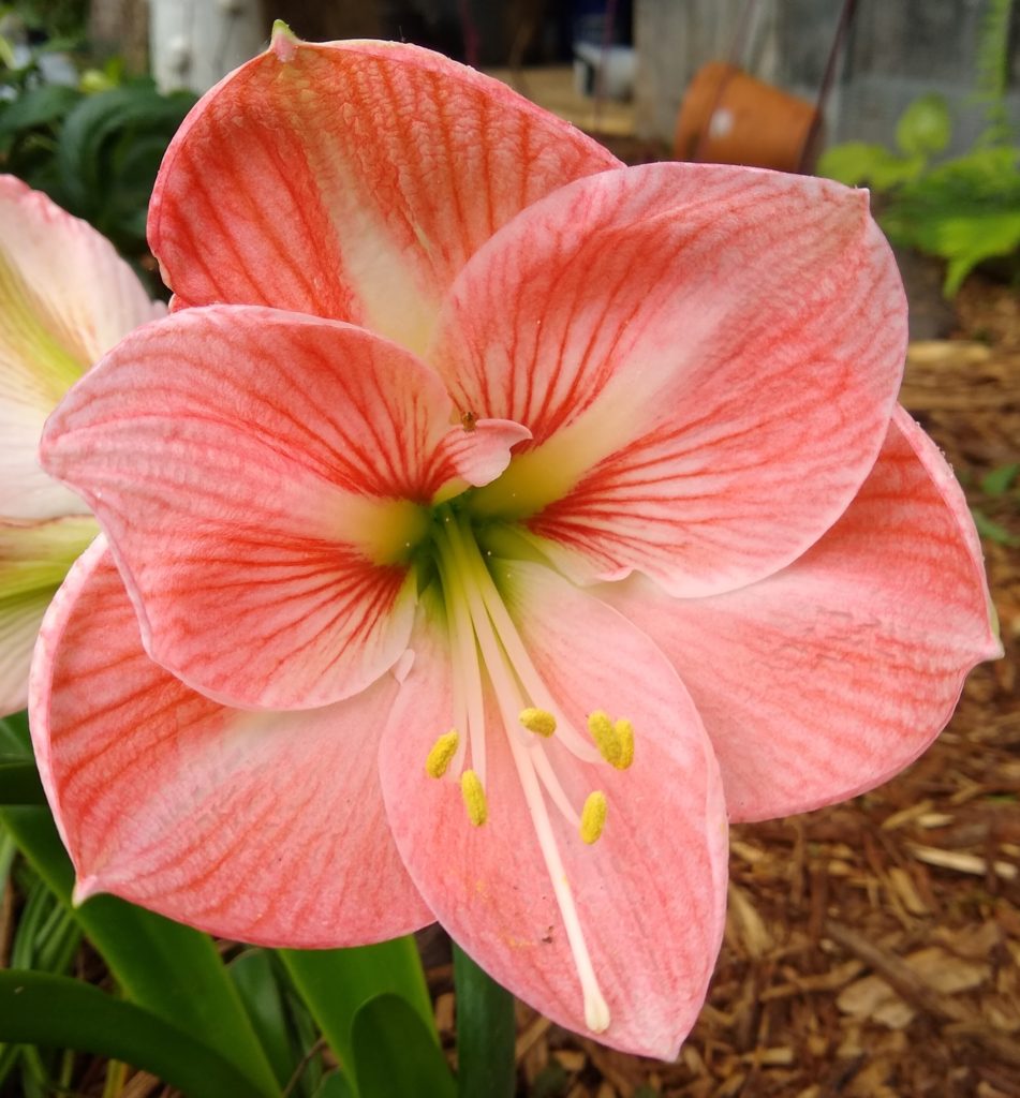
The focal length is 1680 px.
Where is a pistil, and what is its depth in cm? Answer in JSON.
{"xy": [522, 730], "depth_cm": 29.1}
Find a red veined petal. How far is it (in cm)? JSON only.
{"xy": [351, 180], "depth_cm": 26.4}
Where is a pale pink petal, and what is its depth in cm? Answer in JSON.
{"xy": [605, 878], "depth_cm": 28.3}
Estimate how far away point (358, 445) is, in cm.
27.5
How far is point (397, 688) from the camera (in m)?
0.290
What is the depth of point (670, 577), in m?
0.288
